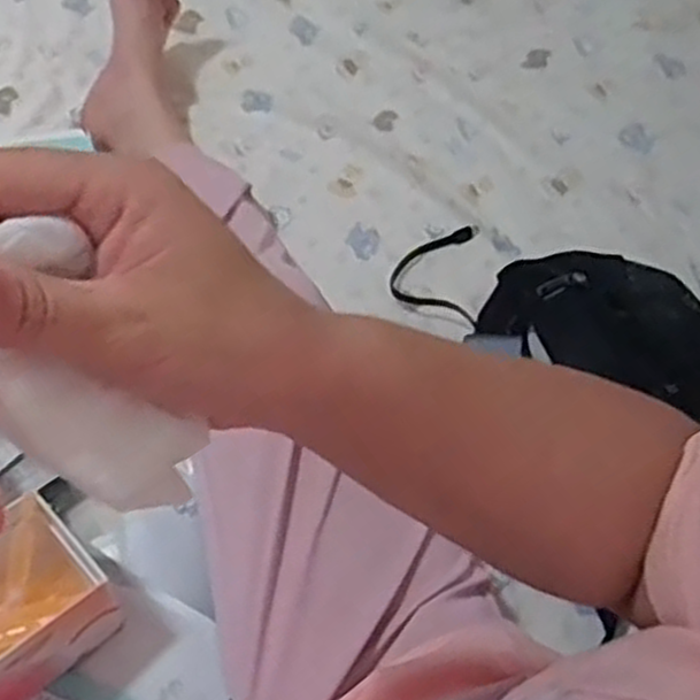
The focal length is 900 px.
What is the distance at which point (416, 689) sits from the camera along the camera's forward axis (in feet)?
1.544

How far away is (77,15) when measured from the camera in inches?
41.87

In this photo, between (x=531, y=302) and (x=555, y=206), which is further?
(x=555, y=206)

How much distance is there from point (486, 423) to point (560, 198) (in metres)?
0.592

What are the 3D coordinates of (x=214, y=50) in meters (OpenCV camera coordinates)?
(-0.152, -0.337, 1.036)

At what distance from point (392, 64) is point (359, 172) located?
0.170 metres

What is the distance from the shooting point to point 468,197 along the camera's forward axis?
2.851 ft

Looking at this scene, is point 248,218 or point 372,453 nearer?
point 372,453

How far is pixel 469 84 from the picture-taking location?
3.222 ft

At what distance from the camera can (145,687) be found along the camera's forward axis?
0.579 metres

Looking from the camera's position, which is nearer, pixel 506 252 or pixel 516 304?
pixel 516 304

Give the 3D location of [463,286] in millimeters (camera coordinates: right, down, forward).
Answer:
(107, -59, 838)

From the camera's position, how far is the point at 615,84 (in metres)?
0.958

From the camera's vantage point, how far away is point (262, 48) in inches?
40.73

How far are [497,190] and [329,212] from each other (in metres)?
0.165

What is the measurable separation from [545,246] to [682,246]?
4.94 inches

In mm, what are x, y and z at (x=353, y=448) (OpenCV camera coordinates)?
(1, 34, 303)

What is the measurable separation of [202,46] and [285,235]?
0.310 metres

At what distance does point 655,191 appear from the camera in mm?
865

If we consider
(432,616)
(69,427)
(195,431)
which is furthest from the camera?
(432,616)

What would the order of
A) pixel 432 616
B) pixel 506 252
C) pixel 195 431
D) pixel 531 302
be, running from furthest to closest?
pixel 506 252 → pixel 531 302 → pixel 432 616 → pixel 195 431

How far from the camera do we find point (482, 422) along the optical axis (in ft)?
1.035

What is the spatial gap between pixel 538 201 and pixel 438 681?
0.527 meters
